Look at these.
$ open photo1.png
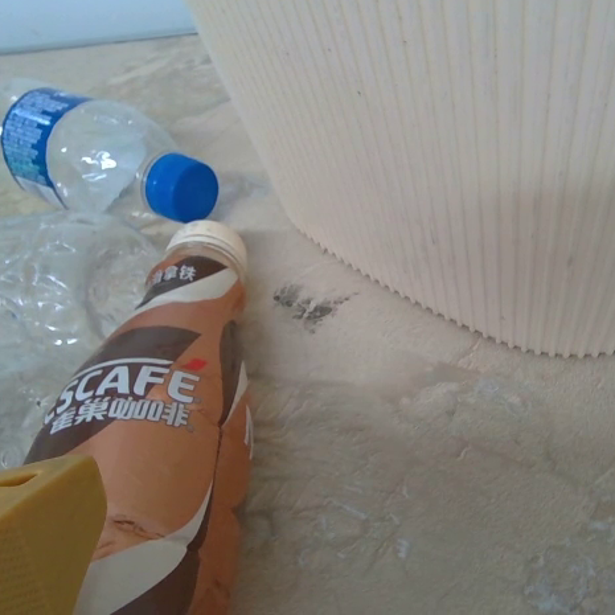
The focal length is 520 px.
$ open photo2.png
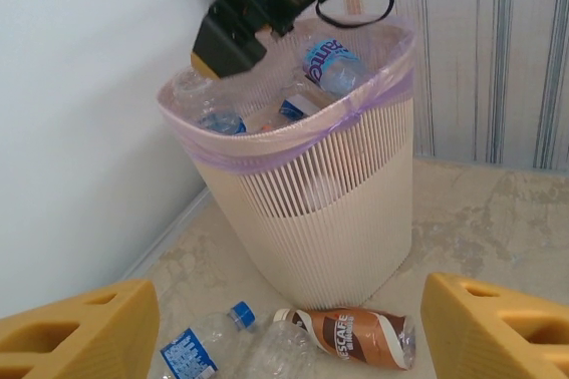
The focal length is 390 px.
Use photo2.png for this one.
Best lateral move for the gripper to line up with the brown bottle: right.
